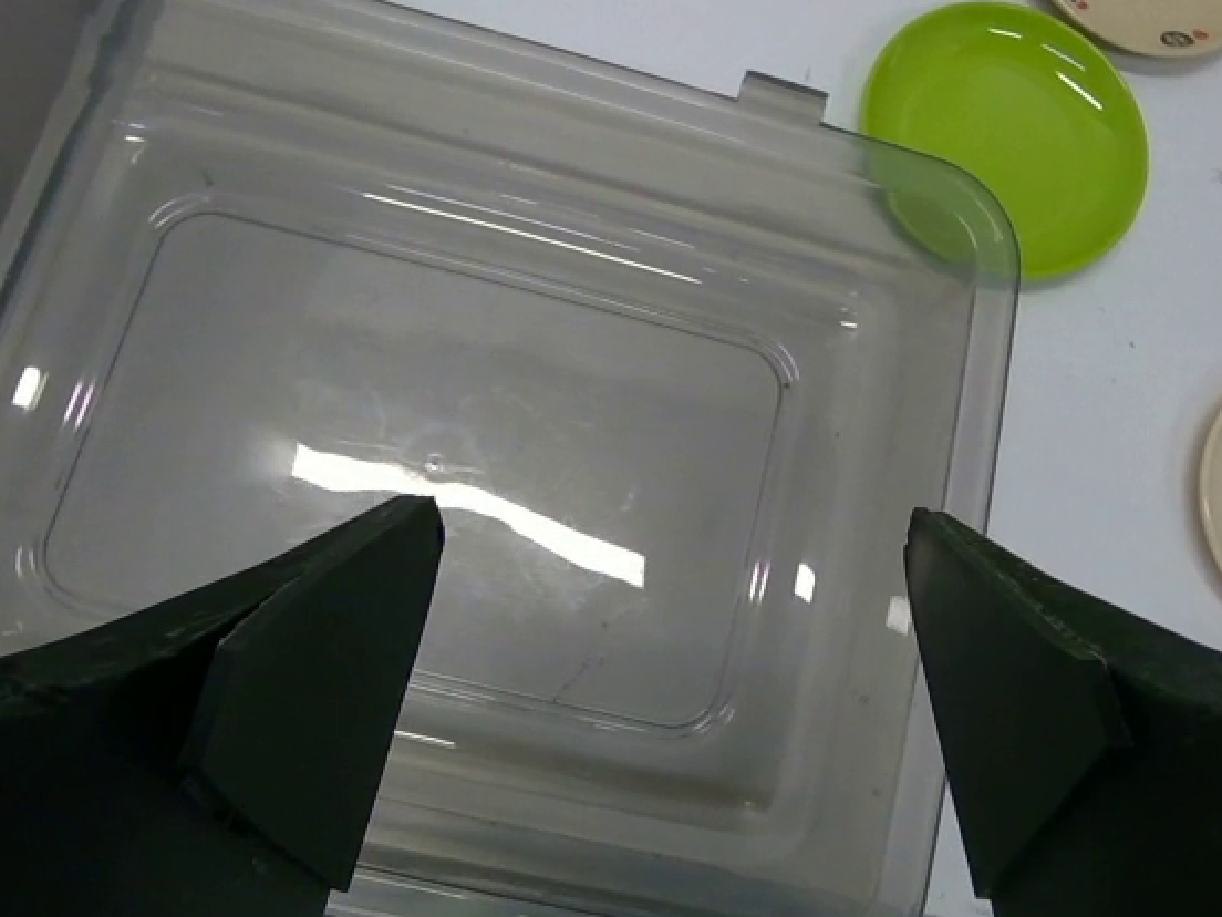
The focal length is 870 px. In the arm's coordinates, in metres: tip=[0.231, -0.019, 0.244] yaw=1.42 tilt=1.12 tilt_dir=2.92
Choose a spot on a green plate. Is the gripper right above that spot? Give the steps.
Green plate: pixel (990, 87)
Going straight down, the gripper lands at: (610, 587)
Gap right in the image ≈ 0.188 m
Gap up in the image ≈ 0.257 m
Image right, in the arm's axes = (cos(yaw), sin(yaw)) = (cos(1.42), sin(1.42)) = (0.150, 0.989)
Image up, in the arm's axes = (-sin(yaw), cos(yaw)) = (-0.989, 0.150)
Move = gap right × image right + gap up × image up = 0.188 × (0.150, 0.989) + 0.257 × (-0.989, 0.150) = (-0.226, 0.224) m
Goal = tip + move = (0.231, -0.019) + (-0.226, 0.224) = (0.005, 0.205) m
Distance to move = √((-0.226)² + 0.224²) = 0.318 m
Lined up (within 0.02 m)? 0.318 ≥ 0.02, so no
